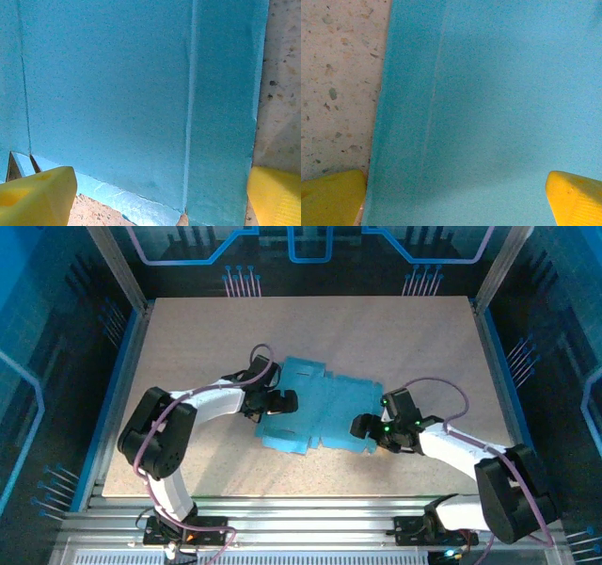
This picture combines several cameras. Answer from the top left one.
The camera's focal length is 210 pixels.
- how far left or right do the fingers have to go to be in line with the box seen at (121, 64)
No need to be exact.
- left: 2 centimeters
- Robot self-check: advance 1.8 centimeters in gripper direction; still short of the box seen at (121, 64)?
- yes
